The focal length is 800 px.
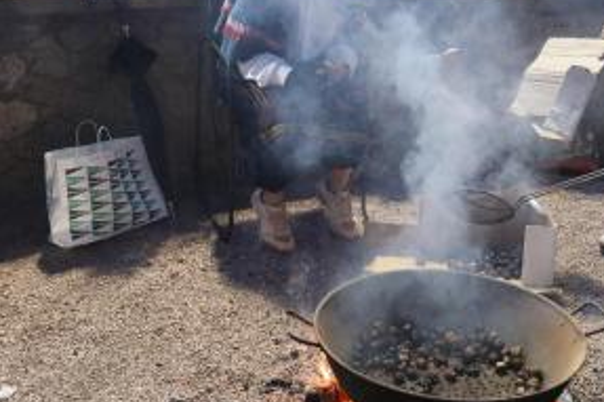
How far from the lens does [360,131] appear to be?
162 inches

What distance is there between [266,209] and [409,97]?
4.60 feet

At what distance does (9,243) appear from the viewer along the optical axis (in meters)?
4.18

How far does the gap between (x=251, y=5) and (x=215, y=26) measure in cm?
47

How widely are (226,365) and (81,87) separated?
193 cm

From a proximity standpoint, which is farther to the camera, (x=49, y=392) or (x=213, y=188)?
(x=213, y=188)

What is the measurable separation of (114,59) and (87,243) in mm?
966

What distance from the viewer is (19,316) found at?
141 inches

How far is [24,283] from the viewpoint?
3.83 meters

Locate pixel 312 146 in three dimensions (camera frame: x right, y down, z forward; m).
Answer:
(0.06, -0.28, 4.03)

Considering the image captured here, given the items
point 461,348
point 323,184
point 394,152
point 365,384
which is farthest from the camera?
point 394,152

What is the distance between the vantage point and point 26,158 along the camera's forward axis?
4432mm

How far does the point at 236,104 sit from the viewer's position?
407 cm

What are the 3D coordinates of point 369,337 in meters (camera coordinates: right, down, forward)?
(0.24, 0.48, 2.81)

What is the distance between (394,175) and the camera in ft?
17.0

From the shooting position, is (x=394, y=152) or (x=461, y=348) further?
(x=394, y=152)

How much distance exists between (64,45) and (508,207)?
2424 millimetres

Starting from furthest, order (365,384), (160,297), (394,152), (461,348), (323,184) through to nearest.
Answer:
1. (394,152)
2. (323,184)
3. (160,297)
4. (461,348)
5. (365,384)

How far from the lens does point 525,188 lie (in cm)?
463

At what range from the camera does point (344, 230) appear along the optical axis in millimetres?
4272

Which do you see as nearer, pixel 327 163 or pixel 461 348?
pixel 461 348

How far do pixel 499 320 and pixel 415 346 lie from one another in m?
0.32

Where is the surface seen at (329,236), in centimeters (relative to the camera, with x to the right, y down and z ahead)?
(15, 19, 435)
